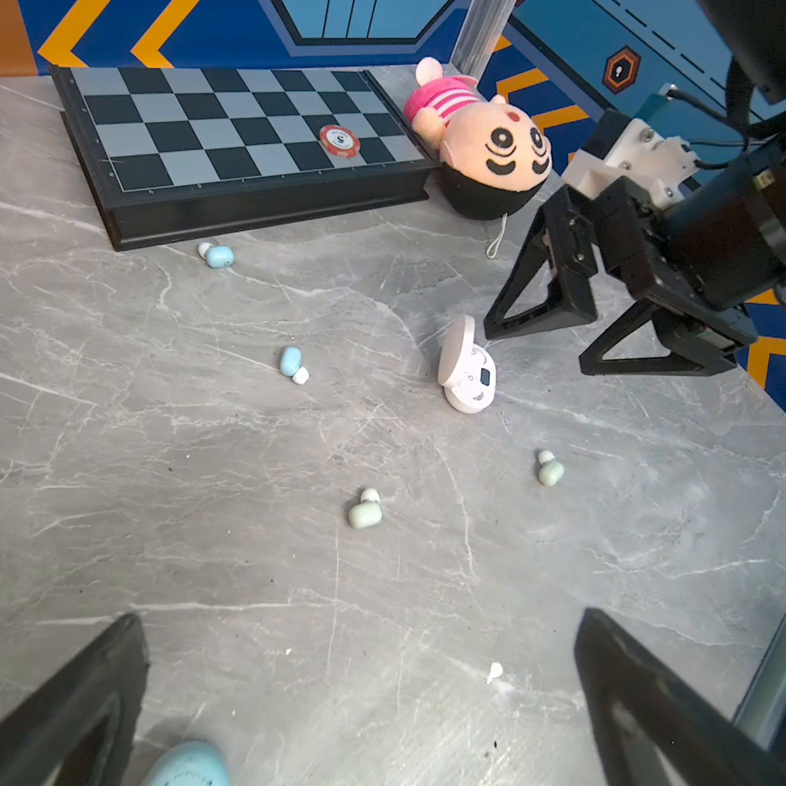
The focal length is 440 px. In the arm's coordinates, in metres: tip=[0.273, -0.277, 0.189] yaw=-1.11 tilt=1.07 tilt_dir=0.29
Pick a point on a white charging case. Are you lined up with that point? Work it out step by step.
White charging case: pixel (467, 369)
Spot straight below the gripper: (259, 672)
Error right in the picture ≈ 0.136 m
Error up in the picture ≈ 0.188 m
Picture right, in the arm's axes = (cos(yaw), sin(yaw)) = (cos(-1.11), sin(-1.11)) = (0.445, -0.896)
Picture up, in the arm's axes = (-sin(yaw), cos(yaw)) = (0.896, 0.445)
Move = error right * picture right + error up * picture up = 0.136 * (0.445, -0.896) + 0.188 * (0.896, 0.445) = (0.229, -0.038) m
Goal = tip + move = (0.273, -0.277) + (0.229, -0.038) = (0.502, -0.315) m
Distance to move = sqrt(0.229^2 + (-0.038)^2) = 0.232 m
Lined up (within 0.02 m)? 0.232 >= 0.02, so no
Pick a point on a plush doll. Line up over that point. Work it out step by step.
Plush doll: pixel (490, 143)
Spot straight below the gripper: (259, 672)
Error right in the picture ≈ 0.160 m
Error up in the picture ≈ 0.401 m
Picture right, in the arm's axes = (cos(yaw), sin(yaw)) = (cos(-1.11), sin(-1.11)) = (0.445, -0.896)
Picture up, in the arm's axes = (-sin(yaw), cos(yaw)) = (0.896, 0.445)
Move = error right * picture right + error up * picture up = 0.160 * (0.445, -0.896) + 0.401 * (0.896, 0.445) = (0.430, 0.035) m
Goal = tip + move = (0.273, -0.277) + (0.430, 0.035) = (0.703, -0.242) m
Distance to move = sqrt(0.430^2 + 0.035^2) = 0.431 m
Lined up to begin with (within 0.02 m)? 0.431 >= 0.02, so no
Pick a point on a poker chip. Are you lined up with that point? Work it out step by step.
Poker chip: pixel (341, 143)
Spot straight below the gripper: (259, 672)
Error right in the picture ≈ 0.024 m
Error up in the picture ≈ 0.398 m
Picture right, in the arm's axes = (cos(yaw), sin(yaw)) = (cos(-1.11), sin(-1.11)) = (0.445, -0.896)
Picture up, in the arm's axes = (-sin(yaw), cos(yaw)) = (0.896, 0.445)
Move = error right * picture right + error up * picture up = 0.024 * (0.445, -0.896) + 0.398 * (0.896, 0.445) = (0.367, 0.156) m
Goal = tip + move = (0.273, -0.277) + (0.367, 0.156) = (0.640, -0.121) m
Distance to move = sqrt(0.367^2 + 0.156^2) = 0.399 m
Lined up (within 0.02 m)? 0.399 >= 0.02, so no
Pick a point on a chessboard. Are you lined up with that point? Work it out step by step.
Chessboard: pixel (210, 151)
Spot straight below the gripper: (259, 672)
Error right in the picture ≈ -0.085 m
Error up in the picture ≈ 0.341 m
Picture right, in the arm's axes = (cos(yaw), sin(yaw)) = (cos(-1.11), sin(-1.11)) = (0.445, -0.896)
Picture up, in the arm's axes = (-sin(yaw), cos(yaw)) = (0.896, 0.445)
Move = error right * picture right + error up * picture up = -0.085 * (0.445, -0.896) + 0.341 * (0.896, 0.445) = (0.268, 0.228) m
Goal = tip + move = (0.273, -0.277) + (0.268, 0.228) = (0.541, -0.049) m
Distance to move = sqrt(0.268^2 + 0.228^2) = 0.352 m
Lined up (within 0.02 m)? 0.352 >= 0.02, so no
